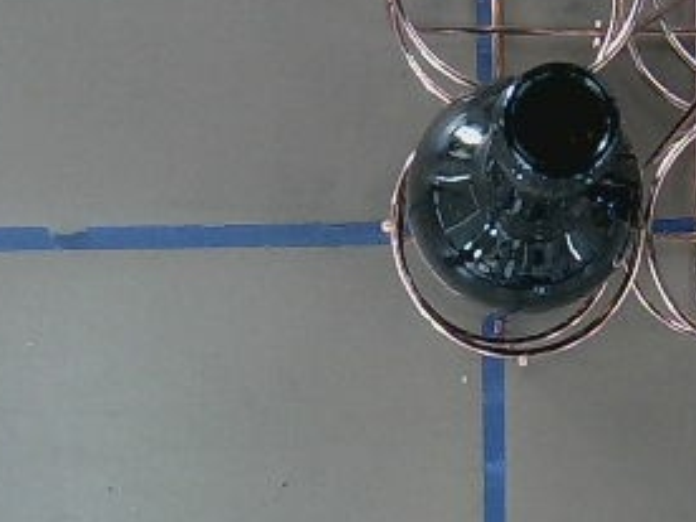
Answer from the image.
the point at <402, 26> distance from viewpoint ... 481 millimeters
range to the point at <172, 460> ... 522 millimeters
Euclidean distance the point at <296, 225> to the point at <402, 26> ... 97 millimeters
nearest pick (the point at <351, 278>, the point at <535, 127>) ... the point at <535, 127>
distance camera to the point at <296, 225> ... 516 millimeters
d(the point at <417, 61>, the point at <172, 460>) ... 204 millimeters
